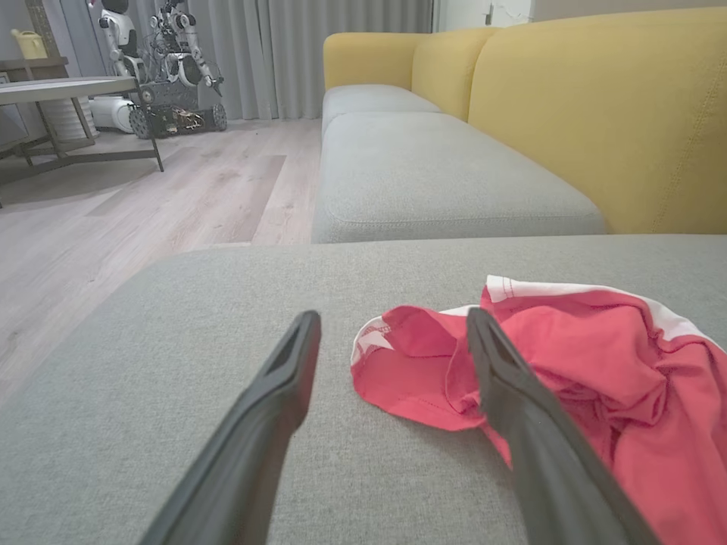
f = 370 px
additional distance the point at (69, 32) beyond the point at (634, 406) (cm): 297.1
closer: the point at (374, 265) or the point at (628, 154): point at (374, 265)
the point at (579, 56) observed depth (cm): 82.4
the point at (173, 429) distance to camera (cm): 25.2
the point at (374, 265) / the point at (173, 429) distance (cm): 25.5
estimated depth of the point at (492, 87) (cm): 131.4
